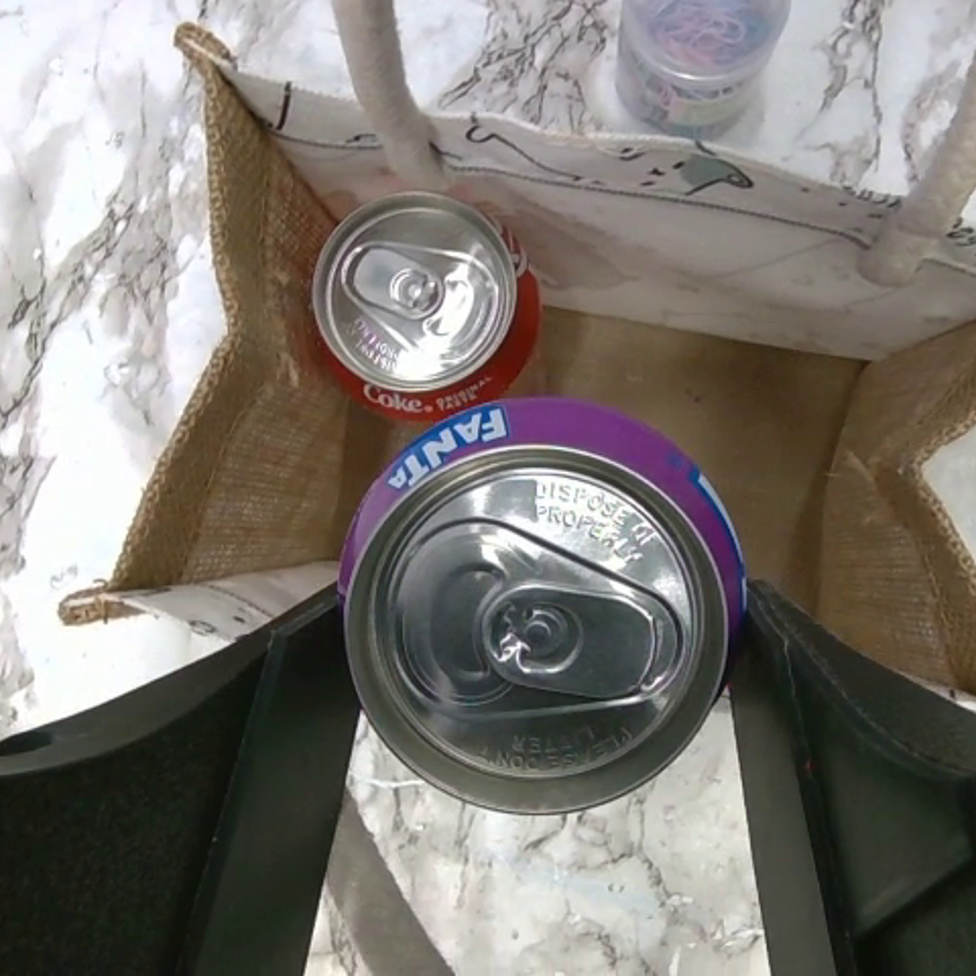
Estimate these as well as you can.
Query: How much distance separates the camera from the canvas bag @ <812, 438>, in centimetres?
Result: 32.0 cm or so.
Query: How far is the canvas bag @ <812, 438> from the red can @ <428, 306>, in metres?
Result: 0.174 m or so.
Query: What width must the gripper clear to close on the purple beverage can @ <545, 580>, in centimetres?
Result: It measures about 5.8 cm.
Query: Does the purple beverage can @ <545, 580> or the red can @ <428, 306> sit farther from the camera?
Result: The red can, it's more distant.
